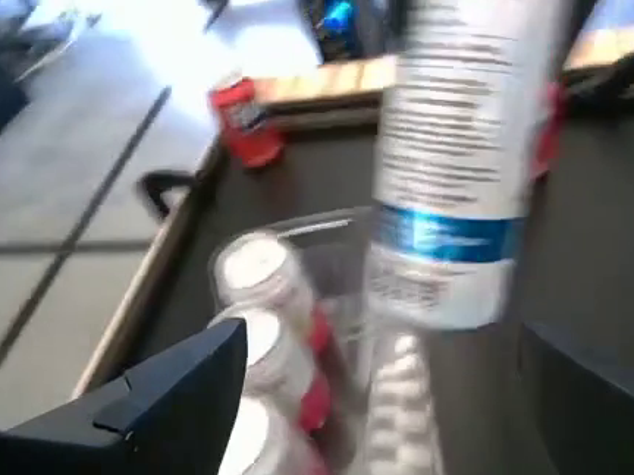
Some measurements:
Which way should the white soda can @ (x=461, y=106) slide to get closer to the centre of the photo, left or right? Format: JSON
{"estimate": "left"}
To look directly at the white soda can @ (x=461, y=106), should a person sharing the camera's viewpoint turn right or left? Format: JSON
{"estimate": "right"}
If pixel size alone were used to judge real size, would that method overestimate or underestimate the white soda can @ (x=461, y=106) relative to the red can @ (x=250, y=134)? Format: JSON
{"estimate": "overestimate"}
